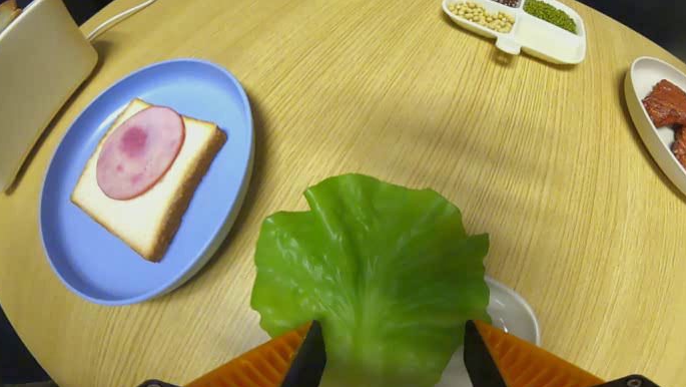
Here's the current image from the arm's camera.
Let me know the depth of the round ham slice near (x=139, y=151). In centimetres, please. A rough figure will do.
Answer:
21 centimeters.
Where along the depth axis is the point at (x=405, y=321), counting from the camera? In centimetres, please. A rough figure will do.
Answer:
Roughly 13 centimeters from the viewpoint.
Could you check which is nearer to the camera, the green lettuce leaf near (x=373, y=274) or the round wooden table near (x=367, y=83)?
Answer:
Should be the green lettuce leaf.
